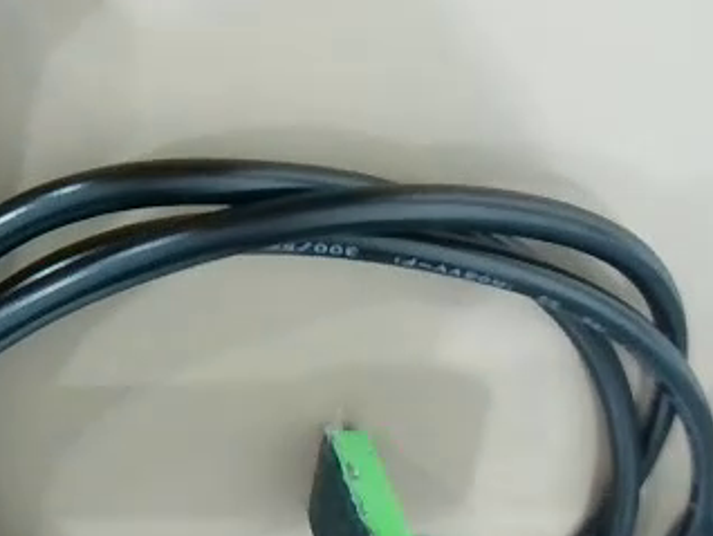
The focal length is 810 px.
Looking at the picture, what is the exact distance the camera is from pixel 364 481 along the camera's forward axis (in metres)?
0.127

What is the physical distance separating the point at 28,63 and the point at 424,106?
0.064 metres

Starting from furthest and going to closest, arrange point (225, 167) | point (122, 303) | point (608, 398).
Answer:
point (608, 398)
point (122, 303)
point (225, 167)

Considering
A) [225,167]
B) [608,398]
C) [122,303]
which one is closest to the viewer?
[225,167]

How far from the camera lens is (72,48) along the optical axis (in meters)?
0.116

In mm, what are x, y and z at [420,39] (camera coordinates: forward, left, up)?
(130, -11, 37)

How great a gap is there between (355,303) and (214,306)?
25 millimetres

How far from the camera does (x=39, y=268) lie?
0.117 metres

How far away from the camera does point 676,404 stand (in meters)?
0.152

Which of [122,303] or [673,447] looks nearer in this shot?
[122,303]

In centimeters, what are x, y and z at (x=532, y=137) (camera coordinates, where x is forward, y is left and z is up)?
(14.1, -3.1, 2.2)

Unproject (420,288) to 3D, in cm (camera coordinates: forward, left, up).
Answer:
(14.6, -1.2, -0.4)

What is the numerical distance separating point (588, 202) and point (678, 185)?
0.021 meters

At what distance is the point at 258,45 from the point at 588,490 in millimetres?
120

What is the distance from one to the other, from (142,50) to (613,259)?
0.084 meters

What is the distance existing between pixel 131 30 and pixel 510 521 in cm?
12.7

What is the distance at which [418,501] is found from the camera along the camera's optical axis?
0.164 m

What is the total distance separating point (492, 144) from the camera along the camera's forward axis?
140 mm

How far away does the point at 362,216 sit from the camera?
0.114m

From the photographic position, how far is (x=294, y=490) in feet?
0.508

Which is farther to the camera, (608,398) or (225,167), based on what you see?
(608,398)

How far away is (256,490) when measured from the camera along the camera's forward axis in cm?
15.2

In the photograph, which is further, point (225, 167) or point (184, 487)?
point (184, 487)
